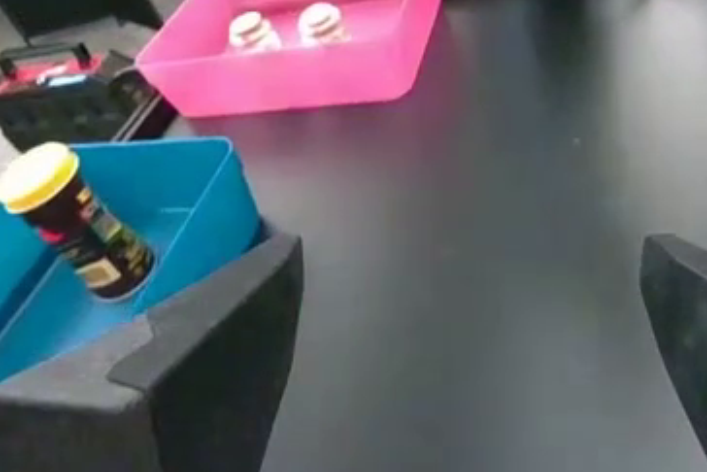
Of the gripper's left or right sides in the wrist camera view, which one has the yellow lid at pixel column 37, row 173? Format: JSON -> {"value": "left"}
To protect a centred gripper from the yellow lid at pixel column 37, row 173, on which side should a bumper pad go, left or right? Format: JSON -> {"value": "left"}
